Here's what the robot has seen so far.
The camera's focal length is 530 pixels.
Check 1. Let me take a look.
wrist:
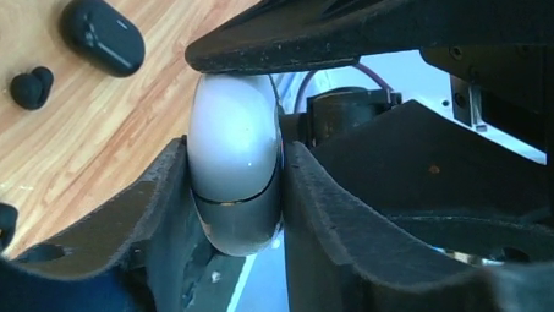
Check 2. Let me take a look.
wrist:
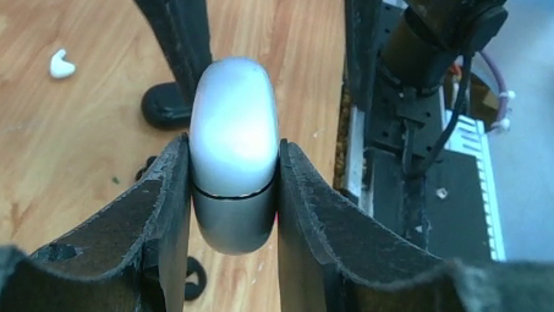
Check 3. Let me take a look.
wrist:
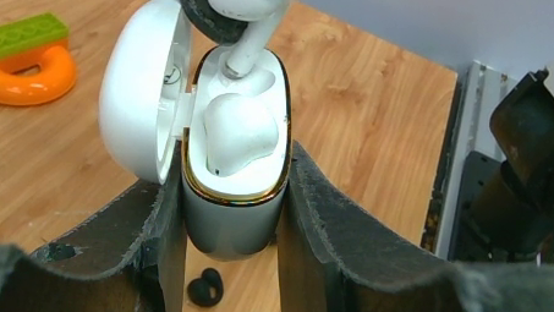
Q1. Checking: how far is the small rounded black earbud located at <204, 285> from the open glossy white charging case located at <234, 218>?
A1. 10.6 inches

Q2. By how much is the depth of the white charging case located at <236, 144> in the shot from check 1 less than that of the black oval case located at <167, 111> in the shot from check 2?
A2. 10.5 inches

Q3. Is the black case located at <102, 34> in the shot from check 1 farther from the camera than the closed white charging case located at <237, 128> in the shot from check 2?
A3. Yes

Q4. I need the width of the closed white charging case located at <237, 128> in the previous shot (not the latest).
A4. 0.8 inches

